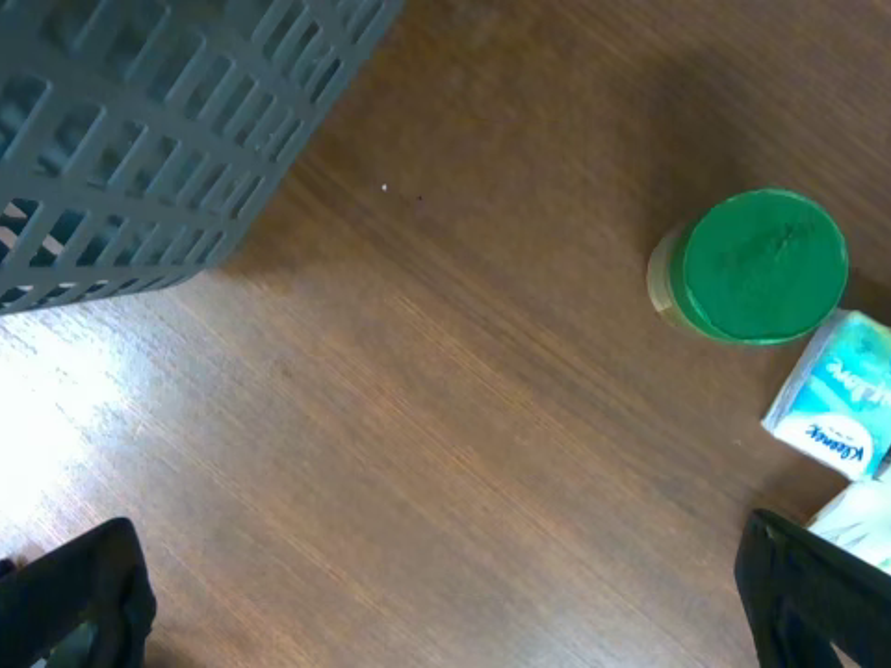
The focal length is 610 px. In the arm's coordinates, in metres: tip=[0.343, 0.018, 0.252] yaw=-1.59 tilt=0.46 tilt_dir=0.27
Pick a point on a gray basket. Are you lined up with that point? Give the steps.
Gray basket: pixel (82, 128)
Going straight down, the gripper lands at: (505, 384)
Gap right in the picture ~ -0.125 m
Gap up in the picture ~ 0.094 m
Picture right, in the arm's axes = (cos(yaw), sin(yaw)) = (cos(-1.59), sin(-1.59)) = (-0.019, -1.000)
Picture up, in the arm's axes = (-sin(yaw), cos(yaw)) = (1.000, -0.019)
Move = gap right * picture right + gap up * picture up = -0.125 * (-0.019, -1.000) + 0.094 * (1.000, -0.019) = (0.096, 0.123) m
New position = tip + move = (0.343, 0.018) + (0.096, 0.123) = (0.439, 0.141) m
Distance to move = sqrt(0.096**2 + 0.123**2) = 0.156 m
Lined up (within 0.02 m)? 0.156 >= 0.02, so no
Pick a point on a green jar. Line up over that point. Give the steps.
Green jar: pixel (747, 277)
Going straight down, the gripper lands at: (505, 384)
Gap right in the picture ~ 0.104 m
Gap up in the picture ~ 0.057 m
Picture right, in the arm's axes = (cos(yaw), sin(yaw)) = (cos(-1.59), sin(-1.59)) = (-0.019, -1.000)
Picture up, in the arm's axes = (-sin(yaw), cos(yaw)) = (1.000, -0.019)
Move = gap right * picture right + gap up * picture up = 0.104 * (-0.019, -1.000) + 0.057 * (1.000, -0.019) = (0.055, -0.105) m
New position = tip + move = (0.343, 0.018) + (0.055, -0.105) = (0.398, -0.087) m
Distance to move = sqrt(0.055**2 + (-0.105)**2) = 0.119 m
Lined up before the move (within 0.02 m)? 0.119 >= 0.02, so no
